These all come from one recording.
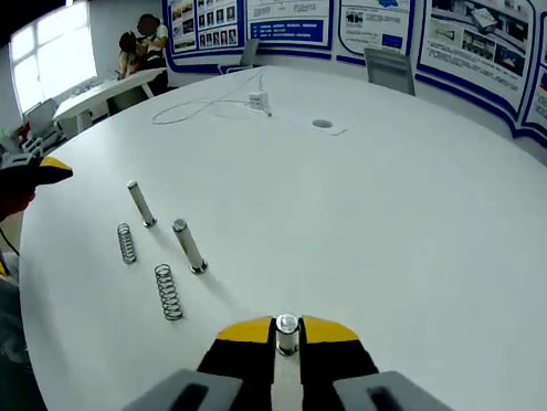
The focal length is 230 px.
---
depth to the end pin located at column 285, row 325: 115 millimetres.
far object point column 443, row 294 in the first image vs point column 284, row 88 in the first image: Point column 284, row 88 in the first image.
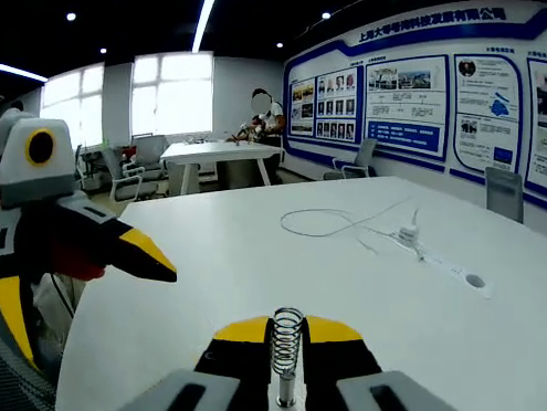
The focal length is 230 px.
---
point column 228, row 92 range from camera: 4154 millimetres.
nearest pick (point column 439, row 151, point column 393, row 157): Point column 439, row 151.
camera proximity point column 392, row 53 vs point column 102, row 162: Point column 392, row 53.
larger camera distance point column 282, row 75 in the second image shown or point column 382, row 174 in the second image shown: Point column 282, row 75 in the second image shown.
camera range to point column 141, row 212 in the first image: 229 millimetres.
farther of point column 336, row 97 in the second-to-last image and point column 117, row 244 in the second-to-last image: Point column 336, row 97 in the second-to-last image.
